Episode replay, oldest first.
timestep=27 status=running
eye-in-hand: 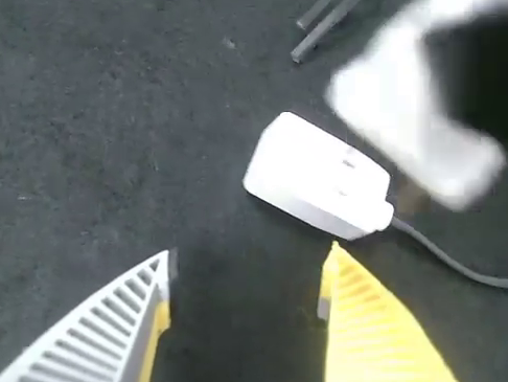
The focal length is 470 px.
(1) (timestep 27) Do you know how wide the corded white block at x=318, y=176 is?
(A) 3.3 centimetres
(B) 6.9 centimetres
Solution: A
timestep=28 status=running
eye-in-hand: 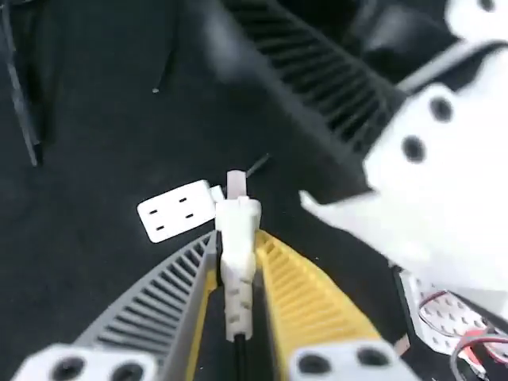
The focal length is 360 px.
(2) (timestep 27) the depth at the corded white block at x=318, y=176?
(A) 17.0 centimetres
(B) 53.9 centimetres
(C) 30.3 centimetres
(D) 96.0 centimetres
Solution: A
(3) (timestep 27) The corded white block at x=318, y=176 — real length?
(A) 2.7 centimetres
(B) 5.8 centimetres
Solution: B
